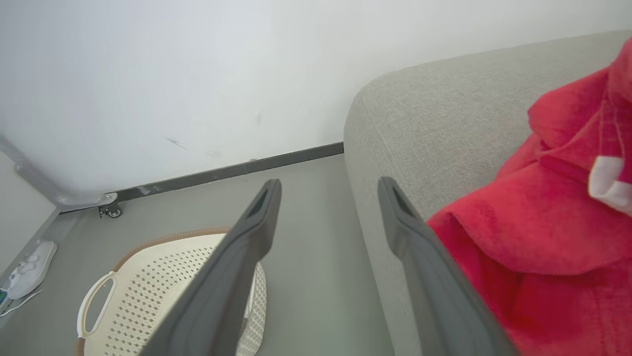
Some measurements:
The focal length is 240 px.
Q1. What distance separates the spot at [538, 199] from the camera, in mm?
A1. 122mm.

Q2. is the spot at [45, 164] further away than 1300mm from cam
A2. No.

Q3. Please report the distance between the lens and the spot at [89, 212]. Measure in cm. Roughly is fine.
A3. 84cm.

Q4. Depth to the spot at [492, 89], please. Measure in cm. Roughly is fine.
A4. 28cm.

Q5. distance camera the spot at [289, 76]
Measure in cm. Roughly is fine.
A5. 63cm.

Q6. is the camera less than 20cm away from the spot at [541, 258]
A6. Yes.

